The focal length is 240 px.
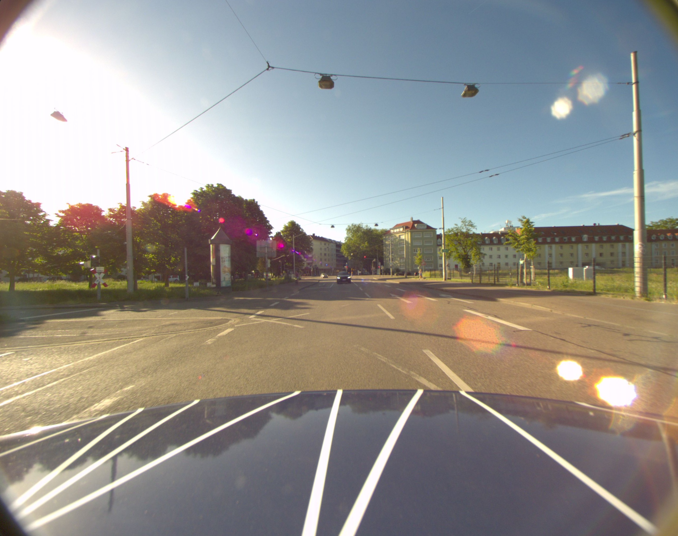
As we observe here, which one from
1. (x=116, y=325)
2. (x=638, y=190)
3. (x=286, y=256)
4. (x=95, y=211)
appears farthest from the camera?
(x=286, y=256)

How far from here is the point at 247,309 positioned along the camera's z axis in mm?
11134

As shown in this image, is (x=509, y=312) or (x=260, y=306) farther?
(x=260, y=306)

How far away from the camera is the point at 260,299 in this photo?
15705 mm

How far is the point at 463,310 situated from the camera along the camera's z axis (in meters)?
9.81

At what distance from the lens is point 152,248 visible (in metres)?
22.8

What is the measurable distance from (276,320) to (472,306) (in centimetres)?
841

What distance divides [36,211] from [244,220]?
22801 millimetres

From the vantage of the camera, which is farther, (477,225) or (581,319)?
(477,225)

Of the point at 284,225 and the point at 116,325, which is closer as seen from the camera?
the point at 116,325

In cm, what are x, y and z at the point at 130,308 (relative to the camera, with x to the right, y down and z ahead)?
(-1195, 218, 1353)

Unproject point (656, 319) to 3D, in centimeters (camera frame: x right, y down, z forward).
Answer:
(960, 149, 722)

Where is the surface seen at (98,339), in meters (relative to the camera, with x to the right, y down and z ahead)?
(-6.78, 1.91, 6.68)

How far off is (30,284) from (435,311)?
54.8 m

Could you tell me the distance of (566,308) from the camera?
920 centimetres

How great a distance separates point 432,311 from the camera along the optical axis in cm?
930

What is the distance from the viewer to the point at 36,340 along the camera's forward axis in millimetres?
6754

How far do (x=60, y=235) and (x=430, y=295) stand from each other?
35870mm

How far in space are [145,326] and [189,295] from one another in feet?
31.8

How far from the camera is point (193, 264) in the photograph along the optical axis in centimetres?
2786

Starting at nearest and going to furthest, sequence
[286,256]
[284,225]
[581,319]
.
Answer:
1. [581,319]
2. [286,256]
3. [284,225]

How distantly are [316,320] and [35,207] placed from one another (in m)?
38.6

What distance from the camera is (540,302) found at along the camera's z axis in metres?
10.6
